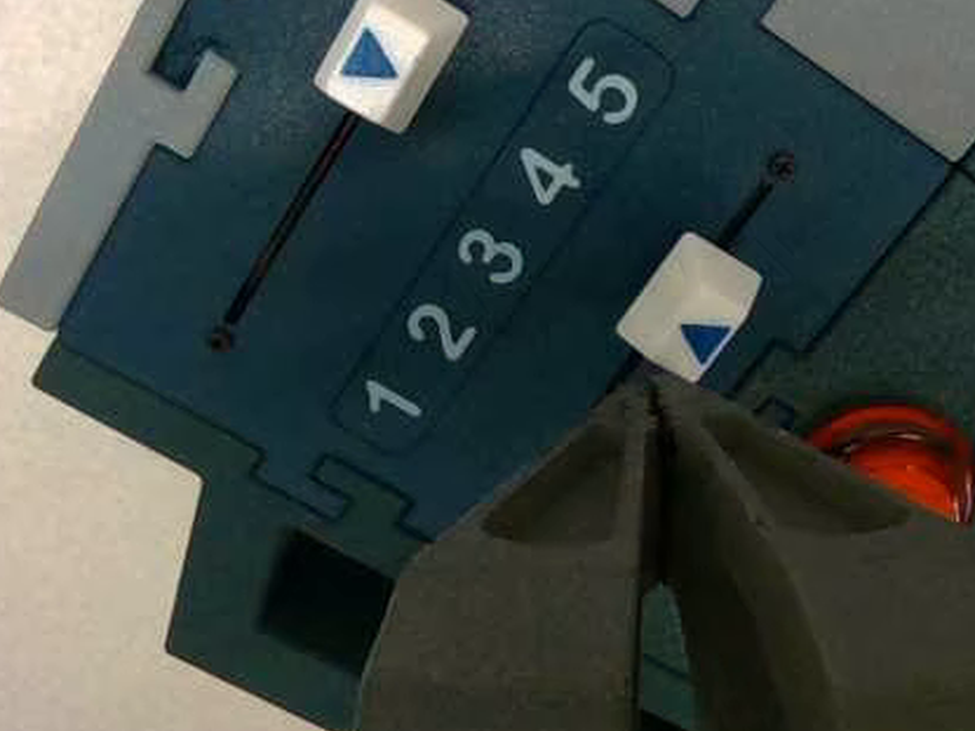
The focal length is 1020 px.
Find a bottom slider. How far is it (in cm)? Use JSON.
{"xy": [687, 306], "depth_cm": 14.2}
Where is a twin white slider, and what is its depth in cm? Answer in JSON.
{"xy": [391, 48], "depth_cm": 12.8}
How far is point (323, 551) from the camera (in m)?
0.195
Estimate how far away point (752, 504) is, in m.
0.094
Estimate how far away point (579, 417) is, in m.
0.163
